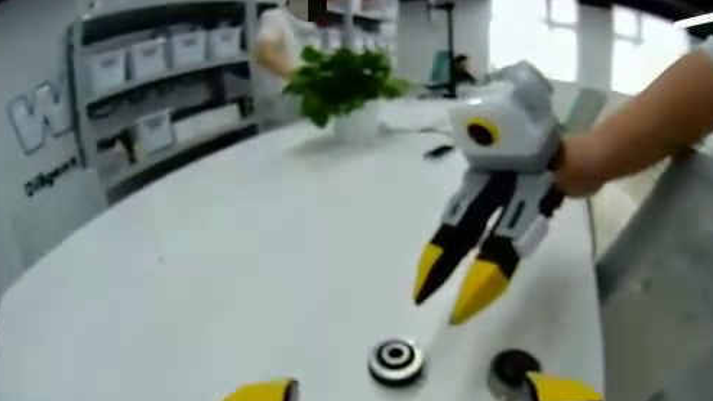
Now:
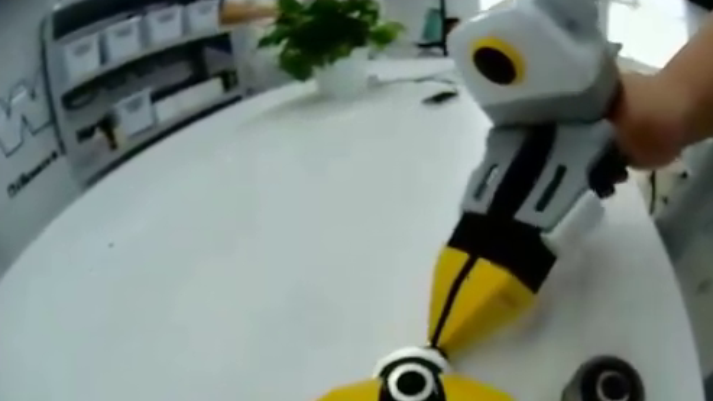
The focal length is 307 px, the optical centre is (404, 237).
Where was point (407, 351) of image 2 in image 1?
[393, 336]
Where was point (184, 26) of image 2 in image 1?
[206, 52]
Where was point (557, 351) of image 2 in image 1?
[490, 347]
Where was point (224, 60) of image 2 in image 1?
[242, 86]
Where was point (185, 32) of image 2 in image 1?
[207, 58]
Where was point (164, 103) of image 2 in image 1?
[183, 124]
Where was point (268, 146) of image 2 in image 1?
[293, 189]
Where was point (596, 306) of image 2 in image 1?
[525, 322]
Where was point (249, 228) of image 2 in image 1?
[286, 258]
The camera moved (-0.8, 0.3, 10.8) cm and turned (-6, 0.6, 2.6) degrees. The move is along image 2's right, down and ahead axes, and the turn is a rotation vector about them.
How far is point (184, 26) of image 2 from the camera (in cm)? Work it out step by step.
Match in image 1: (206, 52)
Lens distortion: too large to triangulate
Estimated depth: about 130.2 cm
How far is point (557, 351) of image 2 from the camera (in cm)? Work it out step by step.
Match in image 1: (490, 347)
Lens distortion: too large to triangulate
Estimated depth: about 14.2 cm
